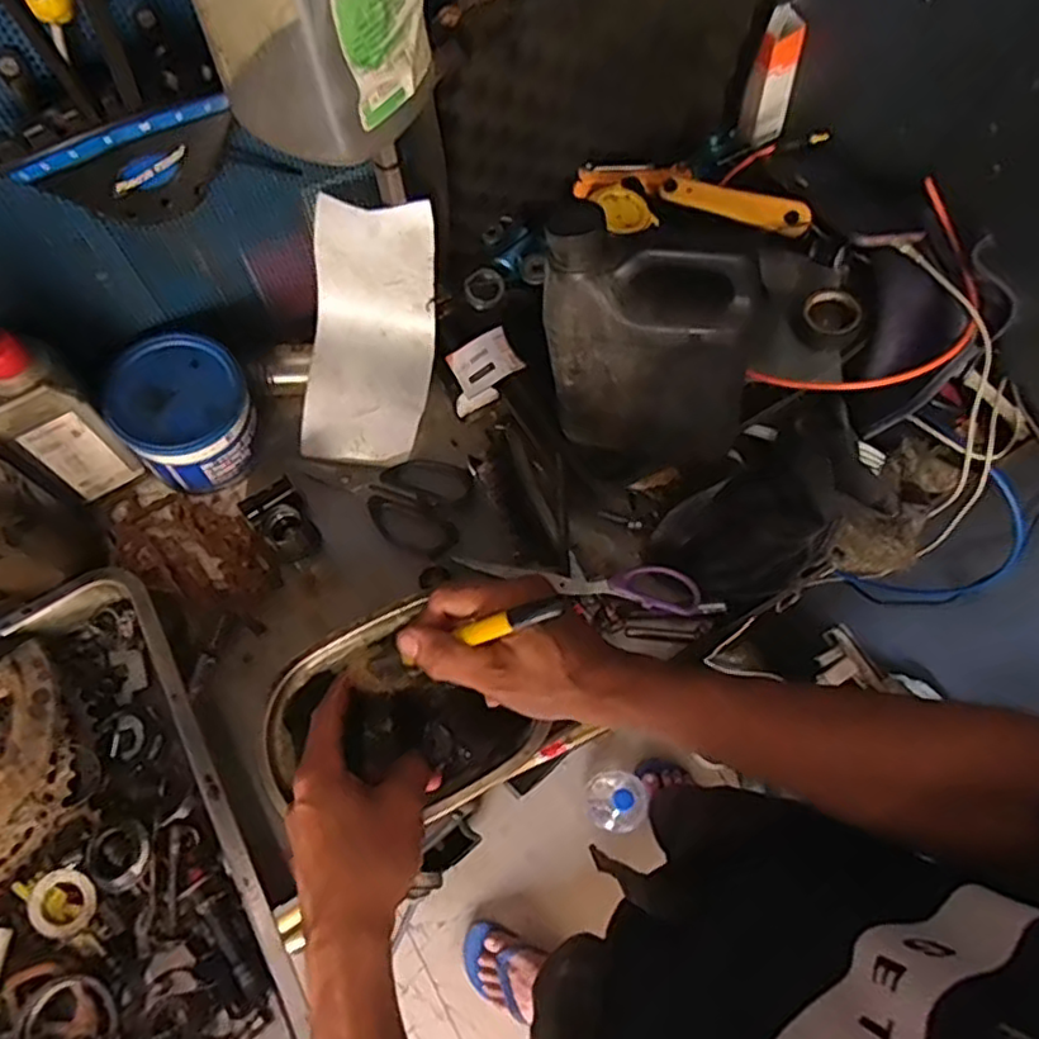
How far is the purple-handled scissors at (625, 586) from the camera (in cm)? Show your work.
Edge pixels: (450, 558), (726, 607)
Physical size parallel to the image plane ~ 22.8 cm
Apparent size = sqrt((726 - 450)**2 + (607 - 558)**2) = 280 px
Focal length ~ 760 px
Depth = focal length * physical size / apparent size = 760 * 22.8 / 280 = 61.9 cm
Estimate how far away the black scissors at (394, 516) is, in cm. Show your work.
Edge pixels: (298, 472), (450, 512)
Physical size parallel to the image plane ~ 13.7 cm
Apparent size = sqrt((450 - 298)**2 + (512 - 472)**2) = 157 px
Depth = focal length * physical size / apparent size = 760 * 13.7 / 157 = 66.3 cm
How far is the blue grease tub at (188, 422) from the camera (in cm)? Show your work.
Edge pixels: (185, 332), (185, 493)
Physical size parallel to the image plane ~ 13.1 cm
Apparent size = 493 - 332 = 161 px
Depth = focal length * physical size / apparent size = 760 * 13.1 / 161 = 61.8 cm
